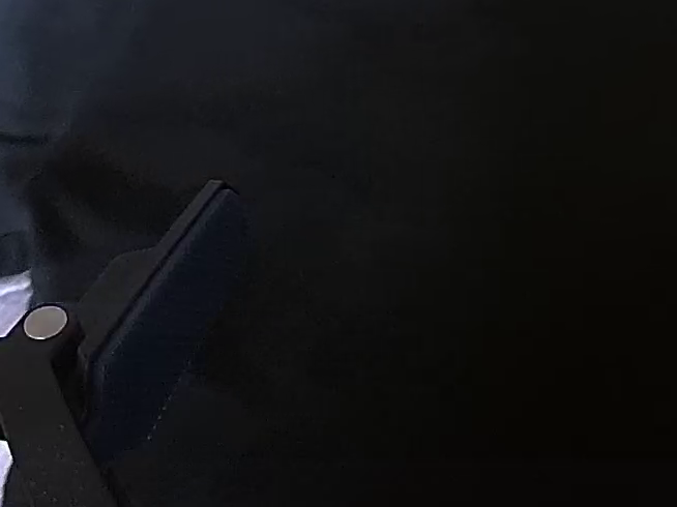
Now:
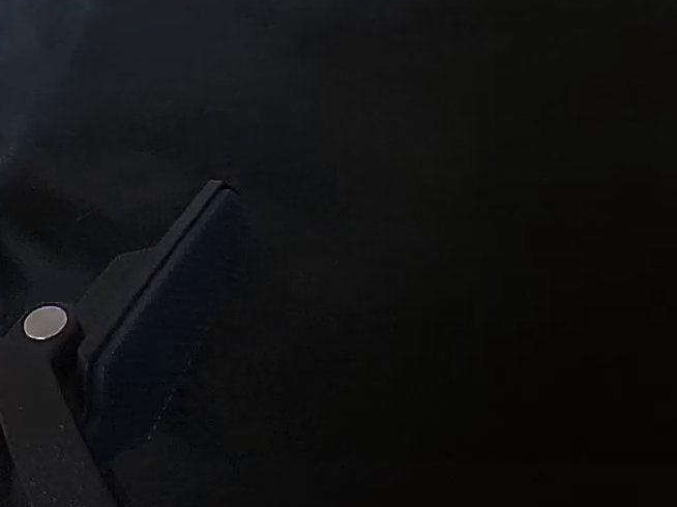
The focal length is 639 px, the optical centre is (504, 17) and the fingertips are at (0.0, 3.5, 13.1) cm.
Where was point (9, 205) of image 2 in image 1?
[65, 175]
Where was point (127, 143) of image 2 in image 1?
[185, 120]
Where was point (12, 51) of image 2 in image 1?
[67, 30]
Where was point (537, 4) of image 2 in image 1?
[575, 3]
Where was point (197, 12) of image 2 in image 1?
out of view
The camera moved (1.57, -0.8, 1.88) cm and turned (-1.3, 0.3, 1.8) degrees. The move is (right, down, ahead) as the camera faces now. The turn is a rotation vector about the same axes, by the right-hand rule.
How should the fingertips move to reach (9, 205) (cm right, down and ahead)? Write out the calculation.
Match in image 1: (65, 175)
Lens distortion: too large to triangulate
Depth: about 16.4 cm
Right of the camera: about -17.1 cm
Down from the camera: about 6.5 cm
From the fingertips = (right, down, depth) - fingertips = (-17.1, 6.5, 16.4) - (0.0, 3.5, 13.1) = (-17.1, 3.0, 3.3) cm
Would the fingertips close on that exact spot? no
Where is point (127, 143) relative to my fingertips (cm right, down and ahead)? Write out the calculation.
Match in image 1: (185, 120)
Lens distortion: too large to triangulate
Depth: about 19.3 cm
Right of the camera: about -13.2 cm
Down from the camera: about 4.4 cm
From the fingertips = (right, down, depth) - fingertips = (-13.2, 4.4, 19.3) - (0.0, 3.5, 13.1) = (-13.2, 0.9, 6.2) cm
Would the fingertips close on that exact spot? no
